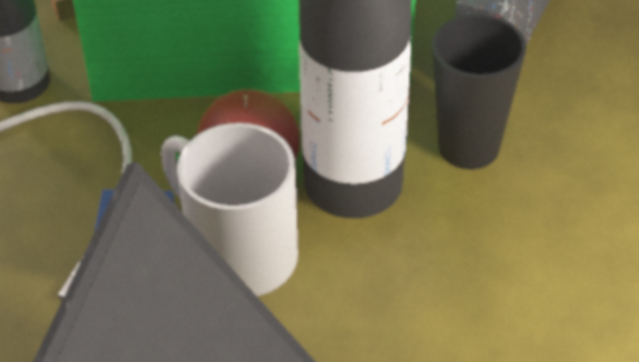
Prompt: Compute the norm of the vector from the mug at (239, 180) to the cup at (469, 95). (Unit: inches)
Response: 7.0 inches

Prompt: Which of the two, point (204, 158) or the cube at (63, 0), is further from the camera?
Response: The cube at (63, 0)

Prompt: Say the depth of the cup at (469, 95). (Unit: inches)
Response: 41.0 inches

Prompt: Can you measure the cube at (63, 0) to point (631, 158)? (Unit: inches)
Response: 19.2 inches

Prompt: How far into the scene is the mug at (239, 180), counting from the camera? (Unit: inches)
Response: 41.4 inches

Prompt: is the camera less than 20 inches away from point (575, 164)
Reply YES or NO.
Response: NO

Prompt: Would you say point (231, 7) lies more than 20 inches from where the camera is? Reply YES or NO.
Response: YES

